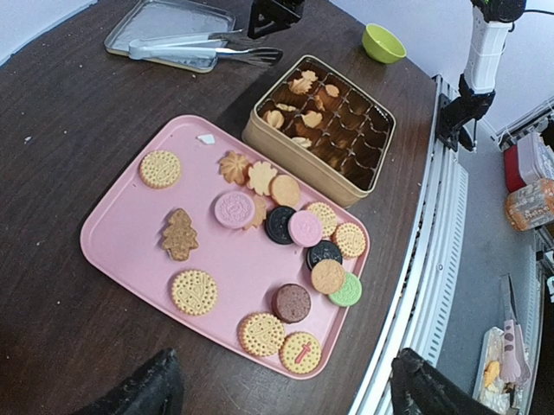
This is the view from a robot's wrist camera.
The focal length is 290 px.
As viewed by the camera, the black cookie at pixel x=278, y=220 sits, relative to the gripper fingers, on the left.
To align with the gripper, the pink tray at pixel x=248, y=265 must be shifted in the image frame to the right.
